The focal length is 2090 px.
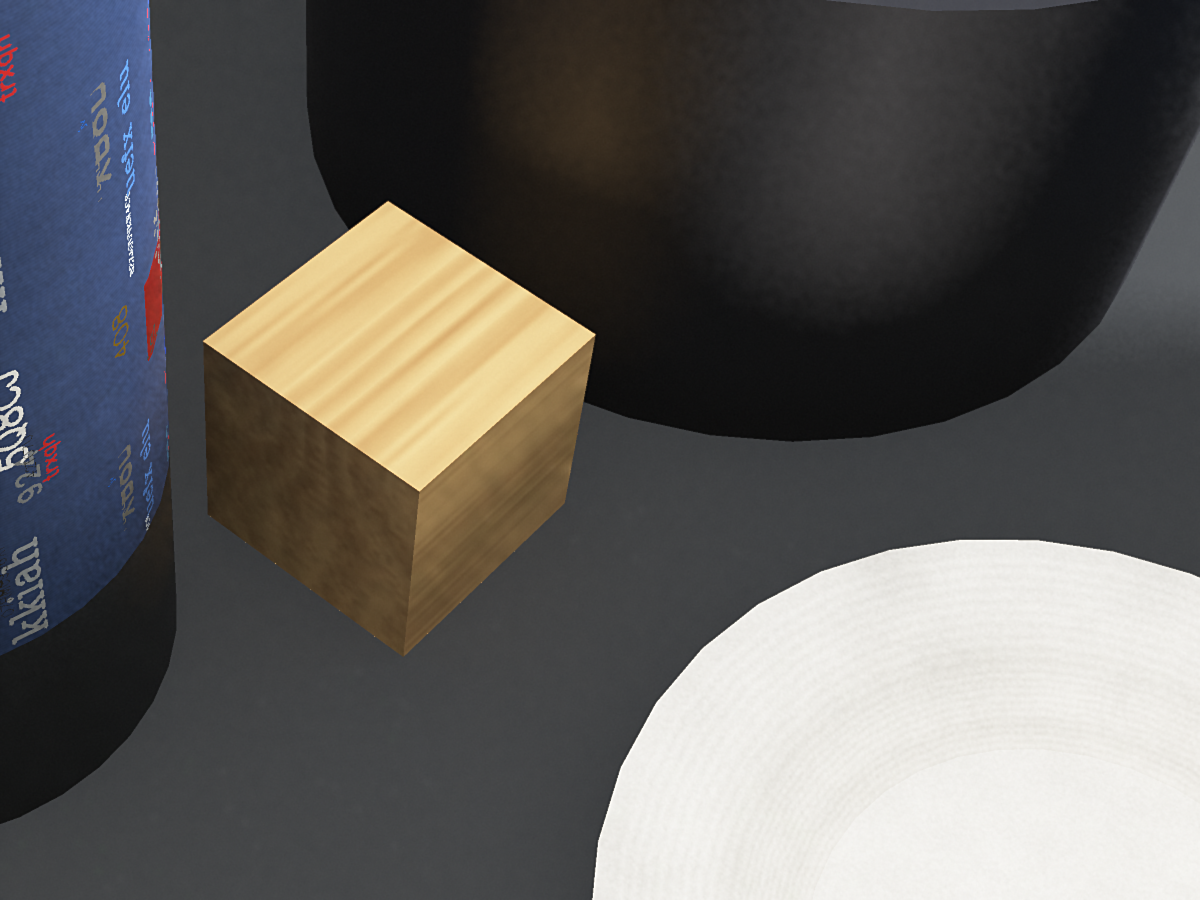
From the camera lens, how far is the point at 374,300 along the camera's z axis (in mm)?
312

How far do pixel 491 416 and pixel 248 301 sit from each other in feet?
0.267

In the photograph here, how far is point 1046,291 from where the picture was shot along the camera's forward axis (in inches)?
13.74

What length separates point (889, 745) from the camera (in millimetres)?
313

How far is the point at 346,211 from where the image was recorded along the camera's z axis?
0.376m

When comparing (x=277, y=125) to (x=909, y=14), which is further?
(x=277, y=125)

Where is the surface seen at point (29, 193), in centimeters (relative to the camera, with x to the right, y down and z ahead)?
(-5.9, -2.6, 21.4)

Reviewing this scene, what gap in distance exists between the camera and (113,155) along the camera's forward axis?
22.6 centimetres

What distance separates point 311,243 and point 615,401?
2.54 inches

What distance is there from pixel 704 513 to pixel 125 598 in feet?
0.342

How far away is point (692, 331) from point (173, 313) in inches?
3.59

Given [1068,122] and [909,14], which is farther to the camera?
[1068,122]

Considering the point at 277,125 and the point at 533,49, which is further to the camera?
the point at 277,125

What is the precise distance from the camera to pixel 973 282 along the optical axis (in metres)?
0.336

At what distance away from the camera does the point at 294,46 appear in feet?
1.341

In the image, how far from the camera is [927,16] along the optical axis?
28.6 cm

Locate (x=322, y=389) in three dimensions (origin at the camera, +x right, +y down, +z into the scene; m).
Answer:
(-0.040, -0.009, 0.299)
